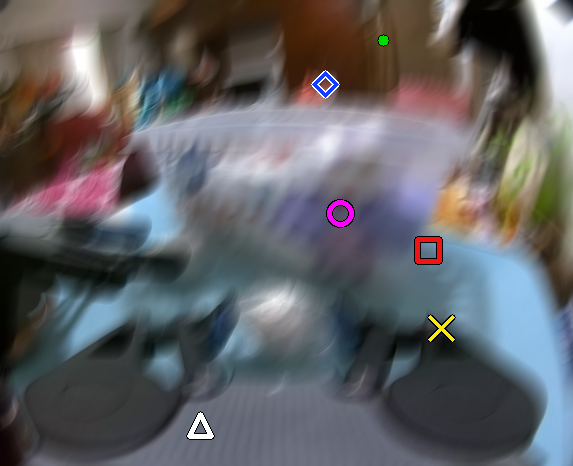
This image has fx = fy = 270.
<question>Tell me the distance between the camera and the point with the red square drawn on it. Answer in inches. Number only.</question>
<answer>9.5</answer>
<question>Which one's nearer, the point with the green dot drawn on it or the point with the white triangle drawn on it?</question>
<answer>point with the white triangle drawn on it</answer>
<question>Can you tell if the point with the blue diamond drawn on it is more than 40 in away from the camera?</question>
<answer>yes</answer>
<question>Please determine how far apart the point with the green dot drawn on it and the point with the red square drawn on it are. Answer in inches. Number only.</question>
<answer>105.8</answer>
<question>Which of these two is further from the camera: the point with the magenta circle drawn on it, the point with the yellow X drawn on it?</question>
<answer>point with the magenta circle drawn on it</answer>
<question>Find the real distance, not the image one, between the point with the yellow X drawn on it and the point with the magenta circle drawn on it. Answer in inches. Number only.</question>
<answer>3.2</answer>
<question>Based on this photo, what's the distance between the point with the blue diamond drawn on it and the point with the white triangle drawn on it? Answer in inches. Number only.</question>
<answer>97.6</answer>
